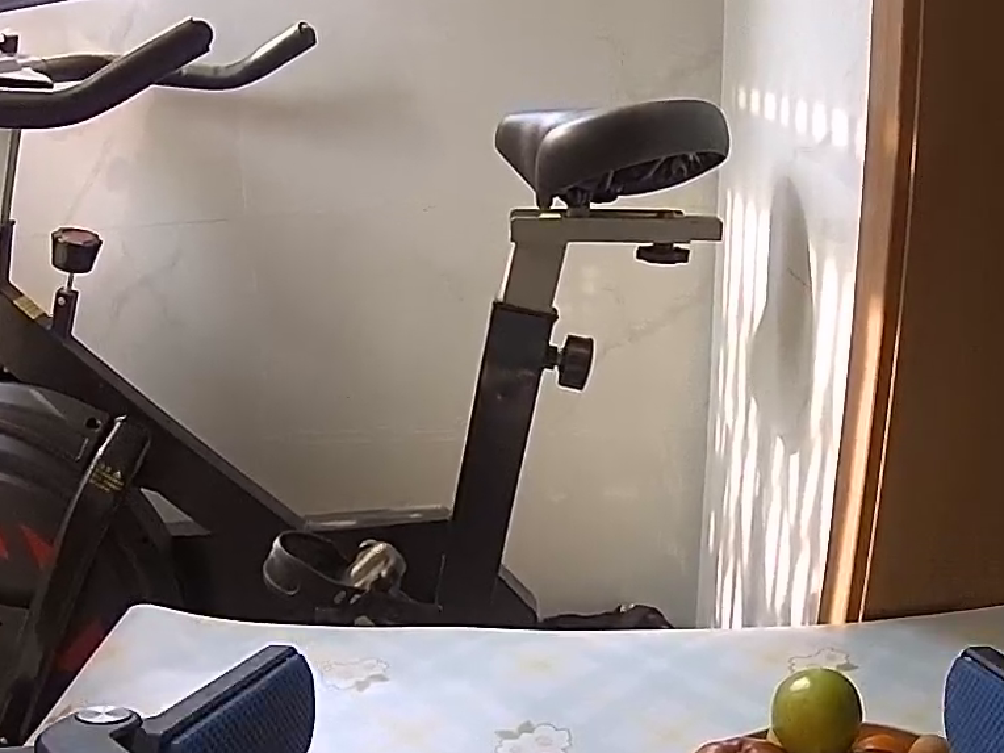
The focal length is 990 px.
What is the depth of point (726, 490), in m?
1.21
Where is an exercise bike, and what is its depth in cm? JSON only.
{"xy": [41, 498], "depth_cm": 91.3}
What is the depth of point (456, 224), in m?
1.17
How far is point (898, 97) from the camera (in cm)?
58.1
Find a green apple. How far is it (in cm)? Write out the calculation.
Location: (815, 712)
Endpoints: (770, 716), (861, 716)
Size in pixels = 861 - 770 = 91 px
Real size ≈ 4.4 cm
Depth = focal length × real size / size in pixels = 990 × 4.4 / 91 = 47.9 cm
